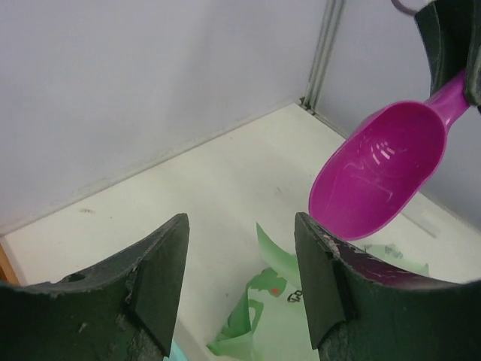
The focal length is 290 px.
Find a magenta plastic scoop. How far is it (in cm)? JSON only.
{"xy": [368, 180], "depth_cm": 19.2}
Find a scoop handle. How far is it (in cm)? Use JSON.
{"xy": [448, 101], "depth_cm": 20.7}
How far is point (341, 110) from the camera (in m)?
0.878
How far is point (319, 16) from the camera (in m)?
0.751
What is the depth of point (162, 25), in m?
0.514
